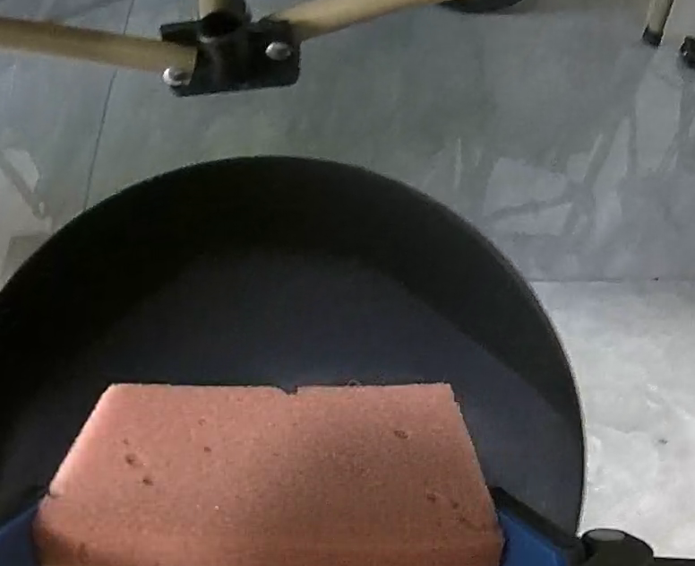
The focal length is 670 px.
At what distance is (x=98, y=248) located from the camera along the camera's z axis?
249 millimetres

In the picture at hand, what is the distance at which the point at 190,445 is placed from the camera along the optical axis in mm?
133

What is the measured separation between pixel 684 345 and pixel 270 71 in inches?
17.22

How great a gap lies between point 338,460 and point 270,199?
15.0cm

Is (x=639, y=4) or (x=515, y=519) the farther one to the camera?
(x=639, y=4)

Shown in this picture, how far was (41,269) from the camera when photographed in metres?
0.233

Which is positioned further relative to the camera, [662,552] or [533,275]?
[533,275]

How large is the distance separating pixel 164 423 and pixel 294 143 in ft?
1.633

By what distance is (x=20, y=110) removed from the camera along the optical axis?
2.127 ft

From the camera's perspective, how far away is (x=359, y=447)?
137 millimetres

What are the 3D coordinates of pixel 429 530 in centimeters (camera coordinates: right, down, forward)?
(1.5, 4.4, 11.3)

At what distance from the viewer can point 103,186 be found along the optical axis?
59.1 cm

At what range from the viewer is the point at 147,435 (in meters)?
0.135

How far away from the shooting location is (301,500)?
4.67 inches

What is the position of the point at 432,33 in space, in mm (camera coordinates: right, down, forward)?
(97, -273, 691)

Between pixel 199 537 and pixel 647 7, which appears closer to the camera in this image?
pixel 199 537

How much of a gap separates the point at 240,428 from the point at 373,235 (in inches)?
5.43

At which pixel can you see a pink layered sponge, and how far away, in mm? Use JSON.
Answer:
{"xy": [265, 498], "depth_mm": 119}
